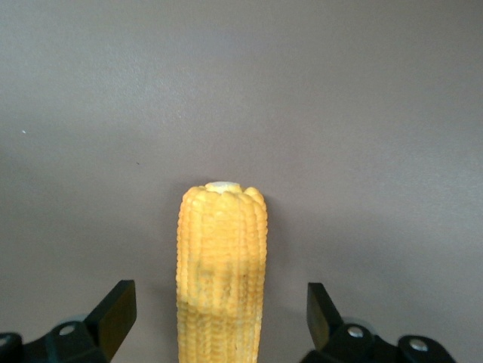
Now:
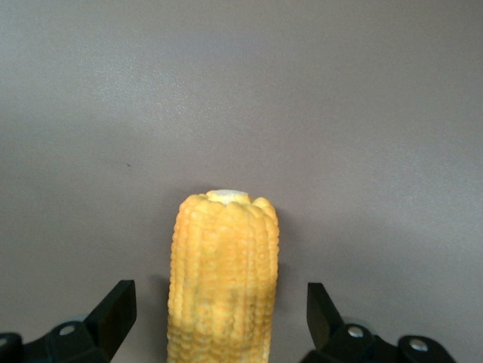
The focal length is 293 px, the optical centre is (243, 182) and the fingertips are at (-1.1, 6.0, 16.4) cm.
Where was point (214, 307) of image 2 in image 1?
[214, 278]
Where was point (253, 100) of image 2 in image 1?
[243, 103]
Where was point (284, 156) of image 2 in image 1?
[271, 151]
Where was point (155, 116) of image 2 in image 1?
[160, 120]
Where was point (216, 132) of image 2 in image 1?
[212, 132]
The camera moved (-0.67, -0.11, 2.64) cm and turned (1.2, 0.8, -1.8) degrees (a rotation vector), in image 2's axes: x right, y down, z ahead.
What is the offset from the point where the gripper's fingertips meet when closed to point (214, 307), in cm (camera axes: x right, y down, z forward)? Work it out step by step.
Same point in image 1: (214, 278)
Lens distortion: small
Corrected for the turn = (214, 278) rotated by (-1.2, -0.8, 1.8) degrees = (207, 284)
Parallax in y = 284 − 307 = -23 px
Pixels from centre = 284 − 182 = 102 px
Depth = (focal length × move down − pixels from centre × move ahead) / parallax = (293 × (-0.11) − 102 × 2.64) / (-23) = (-32.23 − 269.28) / (-23) = -301.51 / (-23) = 13.1 cm
Right of the camera = (x − centre x) × depth / focal length = (214 − 243) × 13.1 / 293 = -1.3 cm
Down from the camera = (y − centre y) × depth / focal length = (307 − 182) × 13.1 / 293 = 5.6 cm
Offset = (right, down, depth) − fingertips = (-1.3, 5.6, 13.1) − (-1.1, 6.0, 16.4) = (-0.2, -0.4, -3.3) cm
Would the fingertips close on that exact spot? maybe
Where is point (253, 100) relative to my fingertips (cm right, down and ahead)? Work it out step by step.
Same point in image 1: (243, 103)
Lens distortion: small
Corrected for the turn = (243, 103) rotated by (-1.2, -0.8, 1.8) degrees = (241, 110)
Parallax in x = 241 − 253 = -12 px
Pixels from centre = 241 − 243 = -2 px
Depth = (focal length × move right − pixels from centre × move ahead) / parallax = (293 × (-0.67) − (-2) × 2.64) / (-12) = (-196.31 − (-5.28)) / (-12) = -191.03 / (-12) = 15.9 cm
Right of the camera = (x − centre x) × depth / focal length = (253 − 243) × 15.9 / 293 = 0.5 cm
Down from the camera = (y − centre y) × depth / focal length = (100 − 182) × 15.9 / 293 = -4.4 cm
Offset = (right, down, depth) − fingertips = (0.5, -4.4, 15.9) − (-1.1, 6.0, 16.4) = (1.6, -10.4, -0.5) cm
Would the fingertips close on that exact spot? no
